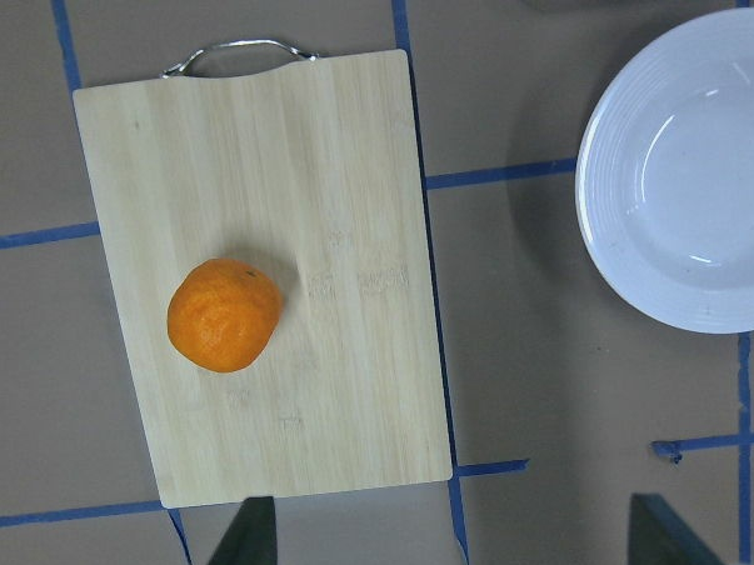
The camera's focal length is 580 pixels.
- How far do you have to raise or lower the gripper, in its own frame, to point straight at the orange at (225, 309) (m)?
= 0.032 up
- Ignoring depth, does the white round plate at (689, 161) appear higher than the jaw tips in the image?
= yes
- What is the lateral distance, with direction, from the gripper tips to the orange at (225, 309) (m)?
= 0.122 left
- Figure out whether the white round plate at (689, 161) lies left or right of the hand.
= right
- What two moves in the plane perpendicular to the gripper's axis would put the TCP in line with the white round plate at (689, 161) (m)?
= 0.186 right; 0.128 up
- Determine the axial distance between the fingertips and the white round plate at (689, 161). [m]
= 0.252
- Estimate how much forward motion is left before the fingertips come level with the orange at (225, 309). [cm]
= 20.4
